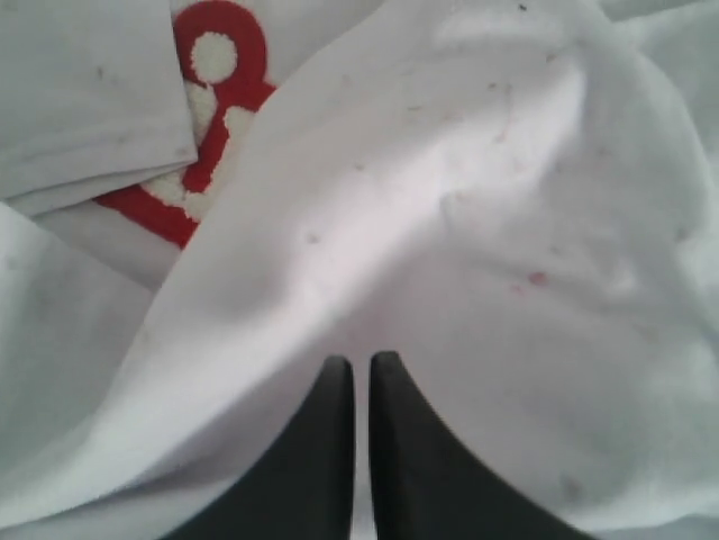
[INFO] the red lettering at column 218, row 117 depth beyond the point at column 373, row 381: 9.4 cm
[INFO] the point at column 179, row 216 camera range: 19.9 cm
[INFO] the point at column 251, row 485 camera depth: 7.1 cm
